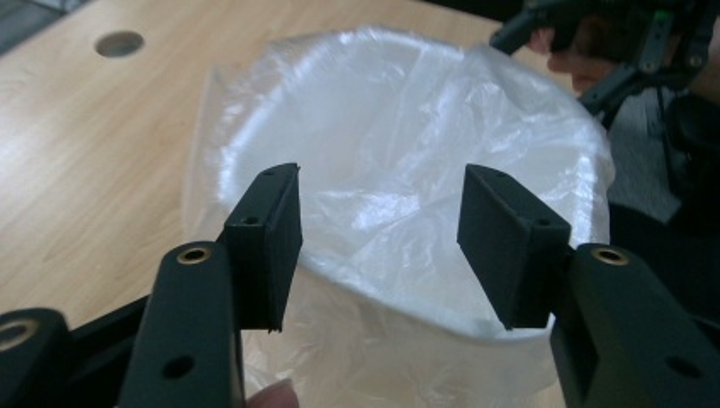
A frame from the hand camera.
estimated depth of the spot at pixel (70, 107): 13.6 in
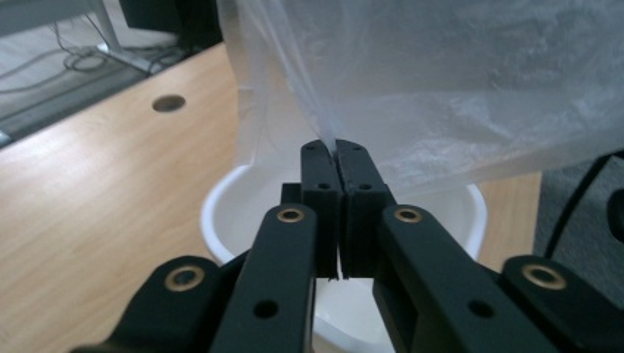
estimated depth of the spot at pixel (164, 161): 15.8 in
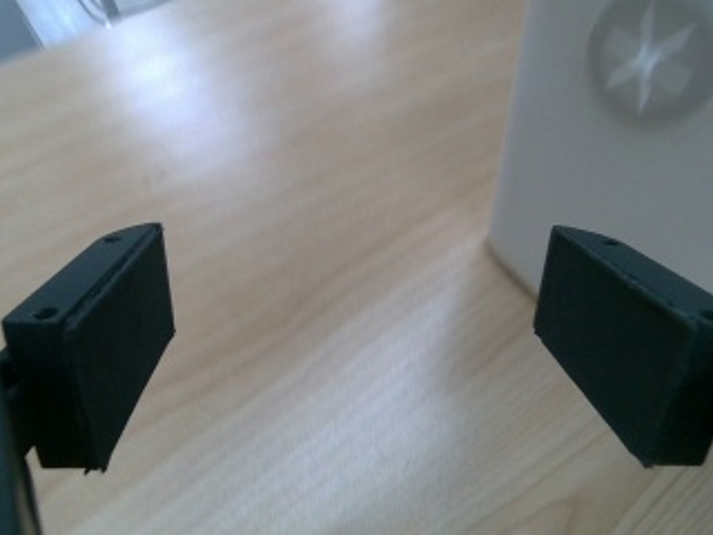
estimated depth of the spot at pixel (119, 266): 3.3 in
